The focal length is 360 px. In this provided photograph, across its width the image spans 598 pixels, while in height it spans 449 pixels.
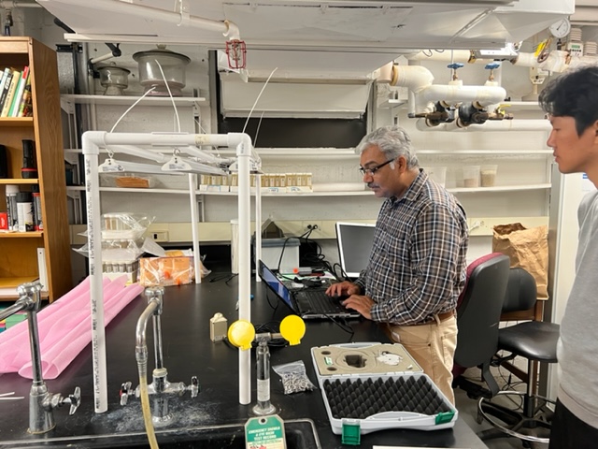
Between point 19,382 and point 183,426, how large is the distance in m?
0.54

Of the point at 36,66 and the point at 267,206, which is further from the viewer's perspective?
the point at 267,206

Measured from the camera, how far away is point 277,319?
1442 millimetres

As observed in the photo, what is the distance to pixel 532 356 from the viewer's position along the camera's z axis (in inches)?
68.8

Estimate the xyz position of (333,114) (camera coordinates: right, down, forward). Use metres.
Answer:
(0.26, -0.83, 2.72)

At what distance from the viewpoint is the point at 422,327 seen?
4.57 feet

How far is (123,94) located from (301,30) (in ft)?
6.28

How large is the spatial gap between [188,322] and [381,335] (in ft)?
2.42

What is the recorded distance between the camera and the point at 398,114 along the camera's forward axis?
296 cm

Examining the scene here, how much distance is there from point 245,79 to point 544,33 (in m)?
2.57

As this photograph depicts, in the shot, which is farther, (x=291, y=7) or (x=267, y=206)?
(x=267, y=206)

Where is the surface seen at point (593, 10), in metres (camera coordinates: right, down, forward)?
(2.05, -1.48, 2.52)

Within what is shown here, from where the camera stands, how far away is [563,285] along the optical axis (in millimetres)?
2088

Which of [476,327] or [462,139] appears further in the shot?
[462,139]

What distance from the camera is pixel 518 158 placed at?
314cm

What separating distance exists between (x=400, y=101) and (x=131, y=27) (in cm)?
195

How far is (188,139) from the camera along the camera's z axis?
2.55 feet

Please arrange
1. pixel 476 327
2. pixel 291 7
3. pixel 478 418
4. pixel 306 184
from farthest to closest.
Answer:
pixel 306 184
pixel 478 418
pixel 476 327
pixel 291 7

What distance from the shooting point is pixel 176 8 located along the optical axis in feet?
3.56

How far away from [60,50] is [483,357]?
3.38m

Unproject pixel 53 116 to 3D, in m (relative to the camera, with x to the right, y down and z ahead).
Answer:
(-1.59, -0.70, 2.35)

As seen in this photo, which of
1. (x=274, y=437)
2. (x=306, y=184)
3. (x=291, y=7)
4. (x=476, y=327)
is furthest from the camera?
(x=306, y=184)

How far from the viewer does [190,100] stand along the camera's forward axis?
2.52 meters
